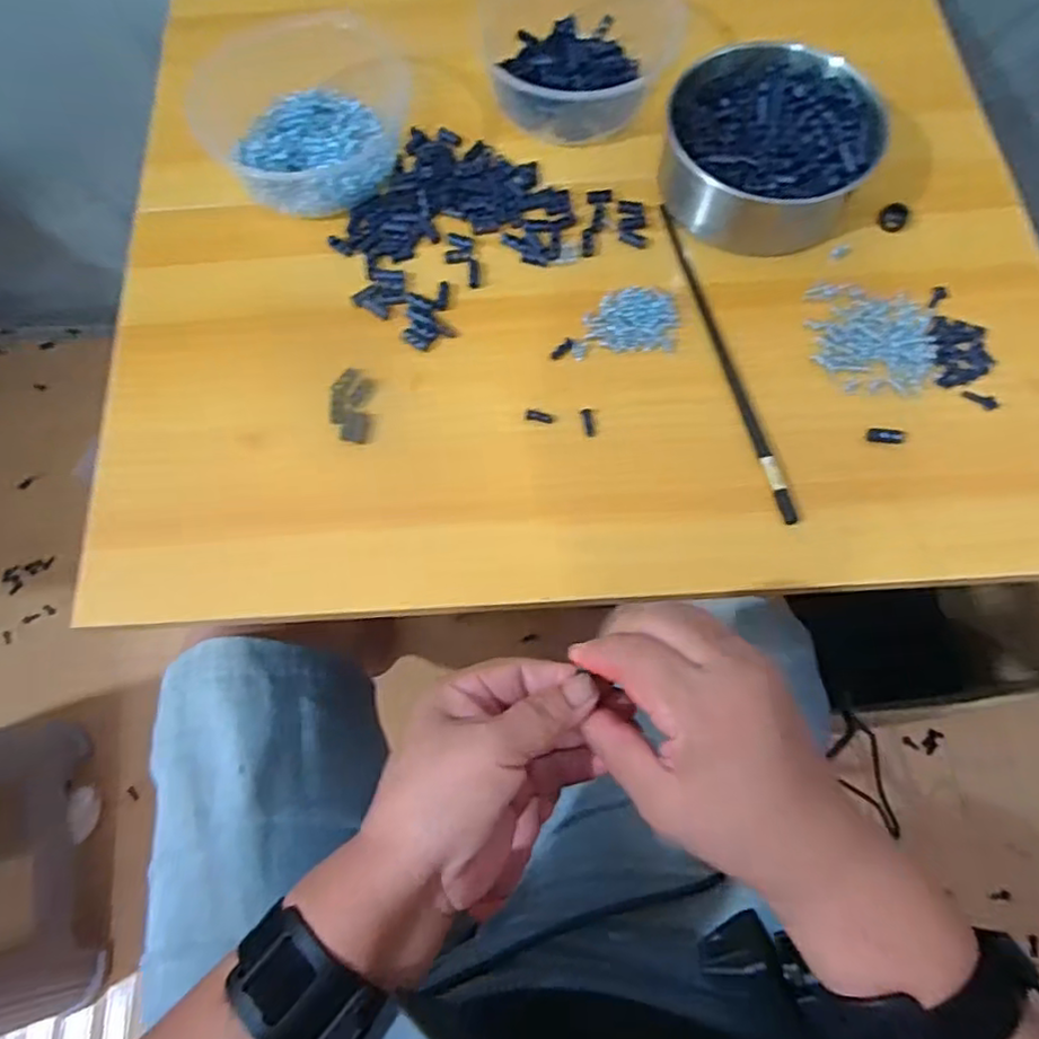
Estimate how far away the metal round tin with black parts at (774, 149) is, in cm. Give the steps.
Edges: (663, 149), (886, 149)
True size across the view ~ 14.1 cm
Apparent size = 886 - 663 = 223 px
Focal length ~ 700 px
Depth = focal length * true size / apparent size = 700 * 14.1 / 223 = 44.3 cm
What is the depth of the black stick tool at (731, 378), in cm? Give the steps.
Edges: (662, 205), (793, 524)
True size across the view ~ 20.9 cm
Apparent size = sqrt((793 - 662)**2 + (524 - 205)**2) = 345 px
Depth = focal length * true size / apparent size = 700 * 20.9 / 345 = 42.4 cm
